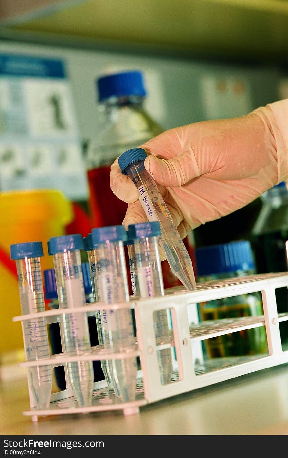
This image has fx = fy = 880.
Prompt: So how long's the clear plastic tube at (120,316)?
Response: 12.1 centimeters

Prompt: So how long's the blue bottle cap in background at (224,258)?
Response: 5.1 centimeters

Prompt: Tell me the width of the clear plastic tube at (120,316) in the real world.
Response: 2.0 centimeters

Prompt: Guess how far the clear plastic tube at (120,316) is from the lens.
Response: 60.7 centimeters

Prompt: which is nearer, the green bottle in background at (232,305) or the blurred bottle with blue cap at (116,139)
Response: the green bottle in background

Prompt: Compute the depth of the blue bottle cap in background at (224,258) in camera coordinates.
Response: 79.3 centimeters

